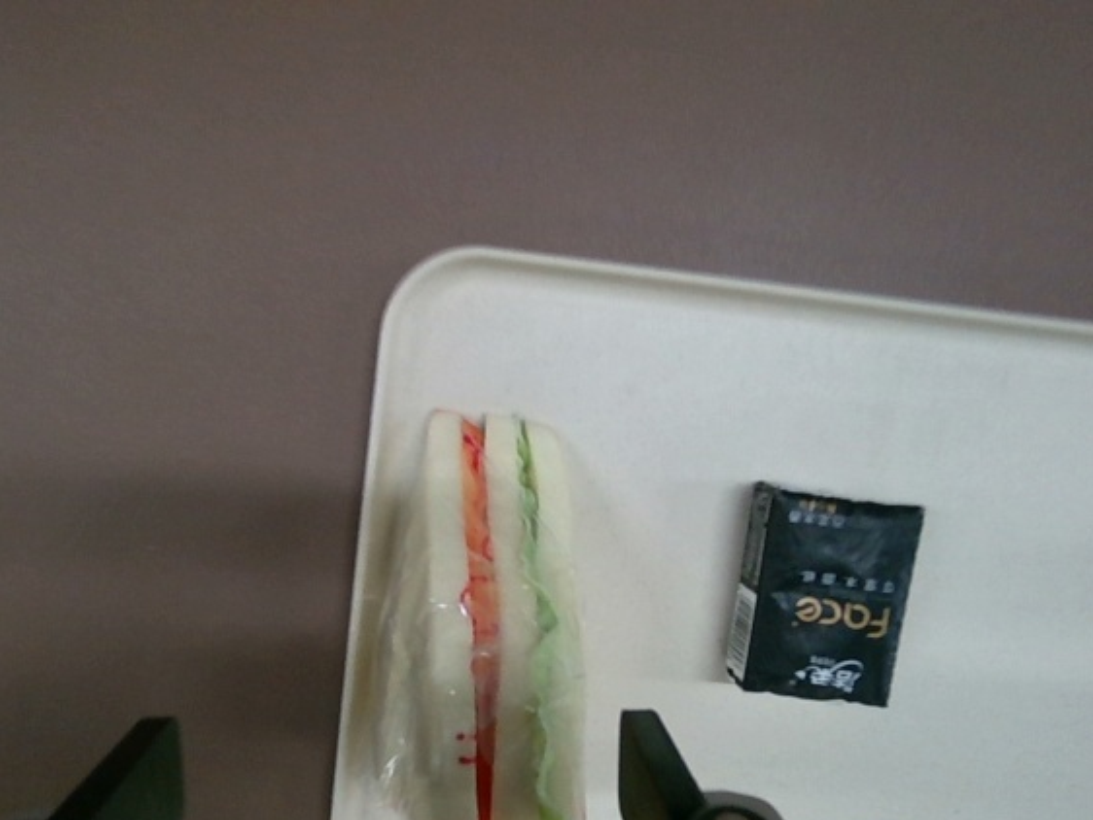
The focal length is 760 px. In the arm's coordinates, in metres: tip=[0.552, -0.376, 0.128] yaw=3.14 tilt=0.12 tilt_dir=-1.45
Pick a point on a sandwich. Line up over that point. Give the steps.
Sandwich: at (493, 630)
Going straight down, the gripper lands at: (457, 657)
Gap right in the picture ≈ 0.010 m
Gap up in the picture ≈ 0.006 m
Picture right, in the arm's axes = (cos(yaw), sin(yaw)) = (cos(3.14), sin(3.14)) = (-1.000, 0.002)
Picture up, in the arm's axes = (-sin(yaw), cos(yaw)) = (-0.002, -1.000)
Move = gap right · picture right + gap up · picture up = 0.010 · (-1.000, 0.002) + 0.006 · (-0.002, -1.000) = (-0.010, -0.006) m
Goal = tip + move = (0.552, -0.376) + (-0.010, -0.006) = (0.542, -0.382) m
Distance to move = √((-0.010)² + (-0.006)²) = 0.012 m
Lined up already (within 0.02 m)? 0.012 < 0.02, so yes
